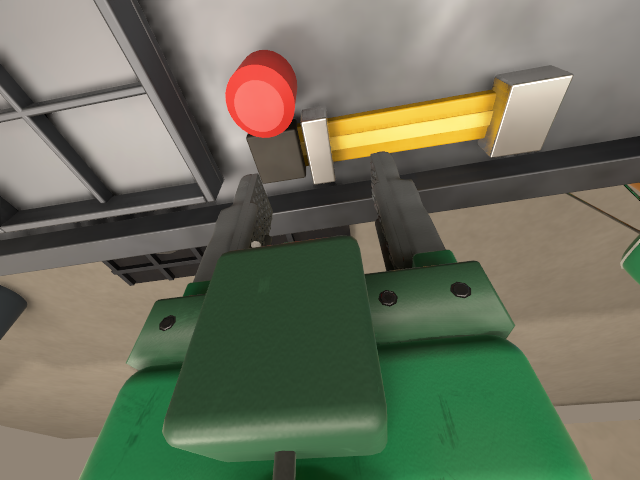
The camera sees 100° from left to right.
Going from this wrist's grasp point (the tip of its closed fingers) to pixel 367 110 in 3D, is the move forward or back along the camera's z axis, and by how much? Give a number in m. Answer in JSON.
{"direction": "forward", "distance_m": 0.063}

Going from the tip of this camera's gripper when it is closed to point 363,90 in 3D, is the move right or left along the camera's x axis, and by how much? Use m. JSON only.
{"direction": "right", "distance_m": 0.035}

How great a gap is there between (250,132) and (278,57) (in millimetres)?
54

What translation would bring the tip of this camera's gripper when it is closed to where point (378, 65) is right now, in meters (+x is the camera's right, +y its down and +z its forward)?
(0.044, -0.095, 0.041)

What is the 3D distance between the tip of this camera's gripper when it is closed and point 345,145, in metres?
0.088

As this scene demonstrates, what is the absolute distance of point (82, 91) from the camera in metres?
0.197

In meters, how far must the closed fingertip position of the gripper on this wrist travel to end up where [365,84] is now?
0.106

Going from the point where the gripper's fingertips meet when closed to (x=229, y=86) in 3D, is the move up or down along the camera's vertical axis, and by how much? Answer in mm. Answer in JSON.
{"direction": "up", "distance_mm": 62}

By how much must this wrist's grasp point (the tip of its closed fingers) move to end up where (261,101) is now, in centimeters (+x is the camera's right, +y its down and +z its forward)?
(-3.5, -5.4, 1.2)

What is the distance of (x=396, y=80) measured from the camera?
203mm

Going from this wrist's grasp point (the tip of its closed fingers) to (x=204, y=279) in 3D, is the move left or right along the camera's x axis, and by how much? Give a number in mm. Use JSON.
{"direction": "left", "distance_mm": 41}

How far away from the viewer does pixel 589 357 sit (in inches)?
112.11

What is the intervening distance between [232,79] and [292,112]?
4.0 centimetres

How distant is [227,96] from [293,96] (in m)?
0.041

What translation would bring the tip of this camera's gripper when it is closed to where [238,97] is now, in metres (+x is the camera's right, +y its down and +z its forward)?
(-0.049, -0.055, 0.010)

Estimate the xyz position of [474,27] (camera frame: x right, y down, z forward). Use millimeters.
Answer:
(104, -143, 182)

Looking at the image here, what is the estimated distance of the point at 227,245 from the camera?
4.28 inches

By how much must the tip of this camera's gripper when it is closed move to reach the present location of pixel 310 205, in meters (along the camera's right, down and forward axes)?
(-0.007, 0.000, 0.096)

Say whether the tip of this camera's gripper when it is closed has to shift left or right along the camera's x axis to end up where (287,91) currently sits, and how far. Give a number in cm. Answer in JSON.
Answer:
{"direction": "left", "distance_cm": 1.9}

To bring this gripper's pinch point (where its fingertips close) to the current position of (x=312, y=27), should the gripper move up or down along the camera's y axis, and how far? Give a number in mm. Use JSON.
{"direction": "up", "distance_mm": 110}
